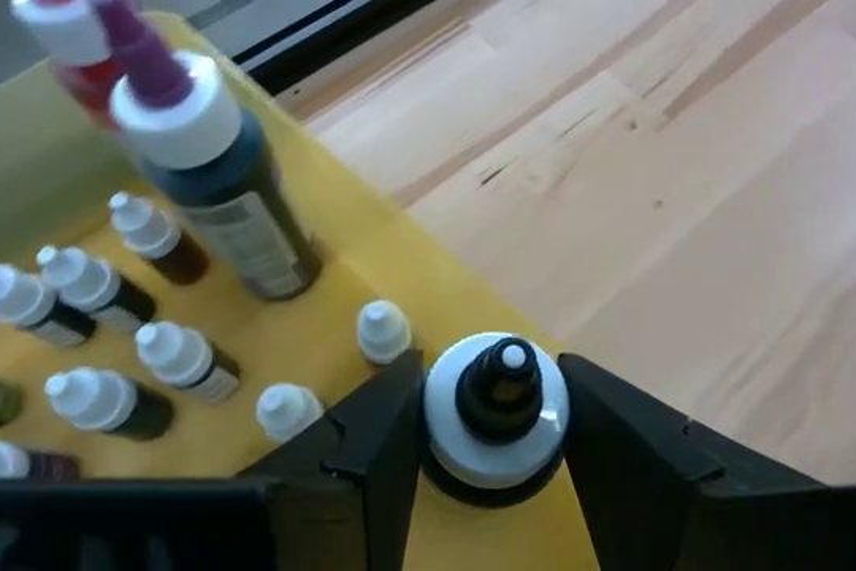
To be in line with the white-capped bottle @ column 10, row 292, the fingertips should slide 16 centimeters to the left.
Depth-wise, along the approach, the white-capped bottle @ column 10, row 292 lies in front of the fingers by 6 centimeters.
